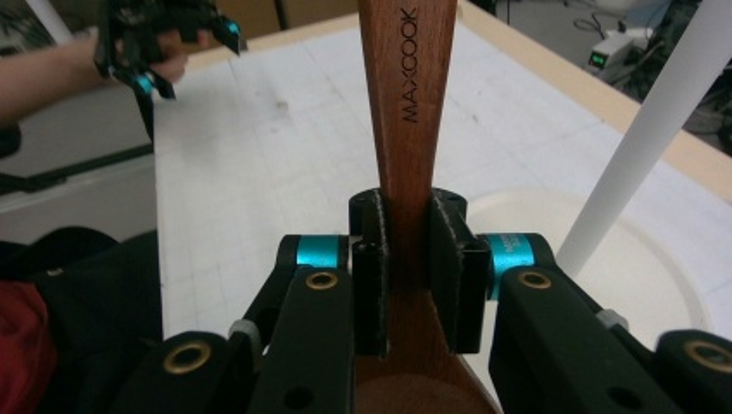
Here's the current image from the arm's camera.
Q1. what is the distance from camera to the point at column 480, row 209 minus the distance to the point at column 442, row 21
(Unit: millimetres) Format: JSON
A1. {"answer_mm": 264}

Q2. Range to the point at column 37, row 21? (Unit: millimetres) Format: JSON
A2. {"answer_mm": 2139}

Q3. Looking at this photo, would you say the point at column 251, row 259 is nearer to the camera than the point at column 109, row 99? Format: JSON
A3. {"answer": true}

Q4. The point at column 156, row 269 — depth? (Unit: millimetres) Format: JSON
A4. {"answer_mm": 476}

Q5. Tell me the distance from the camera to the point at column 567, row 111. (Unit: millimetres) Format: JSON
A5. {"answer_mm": 450}

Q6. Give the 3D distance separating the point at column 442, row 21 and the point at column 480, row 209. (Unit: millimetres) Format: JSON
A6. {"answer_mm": 281}

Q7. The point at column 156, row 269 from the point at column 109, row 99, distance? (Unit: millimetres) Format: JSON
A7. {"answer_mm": 1915}

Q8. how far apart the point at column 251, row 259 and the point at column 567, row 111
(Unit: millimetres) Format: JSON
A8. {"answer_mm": 399}

